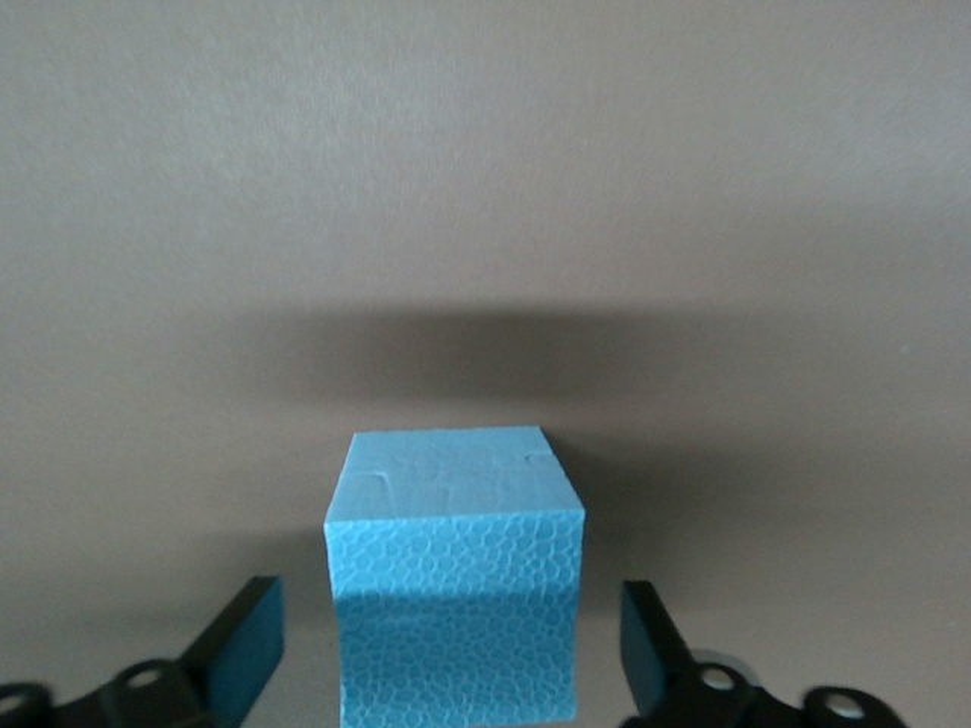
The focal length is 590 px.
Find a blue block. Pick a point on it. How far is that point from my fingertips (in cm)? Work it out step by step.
Where the fingertips would meet: at (453, 592), depth ~ 16.4 cm
Blue block: at (452, 527), depth ~ 13.0 cm
Forward = object depth - fingertip depth = 13.0 - 16.4 = -3.4 cm
Right of the fingertips ~ 0.2 cm
Down from the fingertips ~ -2.8 cm
Distance = sqrt(forward**2 + right**2 + down**2) = sqrt((-3.4)**2 + 0.2**2 + (-2.8)**2) = 4.4 cm
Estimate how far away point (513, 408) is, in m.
0.18
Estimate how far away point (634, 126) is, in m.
0.17
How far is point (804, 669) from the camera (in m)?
0.22
